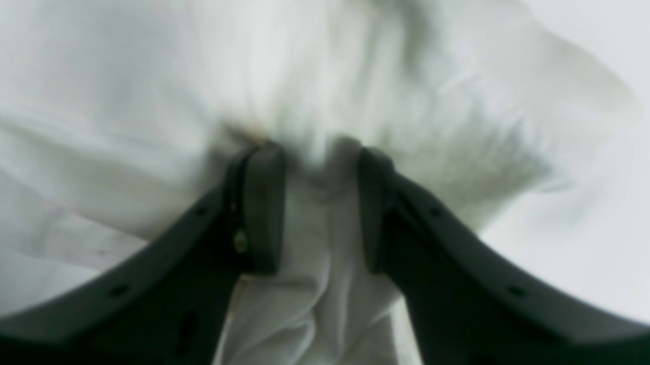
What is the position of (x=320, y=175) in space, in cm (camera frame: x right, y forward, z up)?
(-0.2, 11.4, 0.2)

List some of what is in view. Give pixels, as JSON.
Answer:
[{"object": "T-shirt", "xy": [320, 247]}]

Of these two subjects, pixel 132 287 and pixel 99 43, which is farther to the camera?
pixel 99 43

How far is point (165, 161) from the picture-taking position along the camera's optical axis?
0.374 feet

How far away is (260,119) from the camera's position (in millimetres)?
112

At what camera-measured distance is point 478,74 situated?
0.109m

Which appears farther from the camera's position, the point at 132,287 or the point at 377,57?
the point at 377,57

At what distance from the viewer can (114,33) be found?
10.7 centimetres

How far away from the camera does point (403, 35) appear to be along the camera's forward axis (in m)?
0.106

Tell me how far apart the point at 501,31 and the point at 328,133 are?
7.2 centimetres

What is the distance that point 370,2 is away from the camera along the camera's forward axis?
4.13 inches

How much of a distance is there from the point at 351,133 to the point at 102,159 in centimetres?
9.6

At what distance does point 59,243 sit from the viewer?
123 mm

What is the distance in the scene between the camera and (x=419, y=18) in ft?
0.344

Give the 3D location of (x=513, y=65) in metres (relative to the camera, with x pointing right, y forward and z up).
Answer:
(0.069, 0.111, 0.043)

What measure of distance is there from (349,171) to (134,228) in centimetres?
8.8

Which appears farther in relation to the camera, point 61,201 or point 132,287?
point 61,201

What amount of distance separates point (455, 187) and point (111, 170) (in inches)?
5.25
